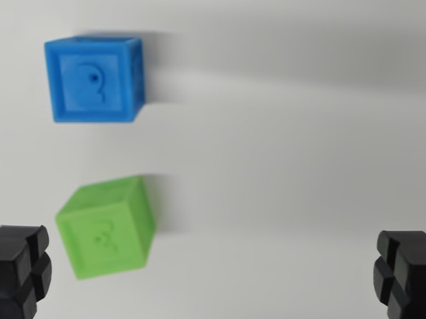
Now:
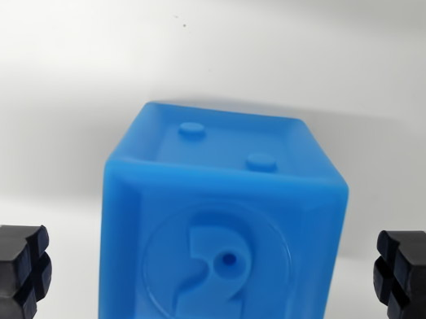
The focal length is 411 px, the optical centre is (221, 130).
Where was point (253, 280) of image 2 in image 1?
[105, 84]
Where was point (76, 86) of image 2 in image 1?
[41, 34]
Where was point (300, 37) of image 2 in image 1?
[131, 1]
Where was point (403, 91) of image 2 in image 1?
[181, 20]
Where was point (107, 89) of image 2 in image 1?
[54, 33]
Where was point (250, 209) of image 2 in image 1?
[97, 57]
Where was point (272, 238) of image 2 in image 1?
[107, 67]
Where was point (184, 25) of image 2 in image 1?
[82, 1]
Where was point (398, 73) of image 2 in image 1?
[176, 12]
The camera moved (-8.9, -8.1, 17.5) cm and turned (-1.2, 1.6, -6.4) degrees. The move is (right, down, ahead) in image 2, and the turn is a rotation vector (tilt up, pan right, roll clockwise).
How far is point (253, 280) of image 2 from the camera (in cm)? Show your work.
Same point in image 1: (105, 84)
Lens distortion: small
With the camera's turn undone = (105, 84) rotated by (1.2, -1.6, 6.4) degrees = (99, 61)
Disparity in y = 61 - 280 = -219 px
Pixels from centre = 61 - 130 = -69 px
Depth = (focal length * move down - pixels from centre * move ahead) / disparity = (411 * (-8.1) - (-69) * 17.5) / (-219) = (-3329.1 - (-1207.5)) / (-219) = -2121.6 / (-219) = 9.7 cm
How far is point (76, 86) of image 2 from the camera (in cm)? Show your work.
Same point in image 1: (41, 34)
Lens distortion: small
With the camera's turn undone = (41, 34) rotated by (1.2, -1.6, 6.4) degrees = (39, 3)
Disparity in y = 3 - 86 = -83 px
Pixels from centre = 3 - 130 = -127 px
Depth = (focal length * move down - pixels from centre * move ahead) / disparity = (411 * (-8.1) - (-127) * 17.5) / (-83) = (-3329.1 - (-2222.5)) / (-83) = -1106.6 / (-83) = 13.3 cm
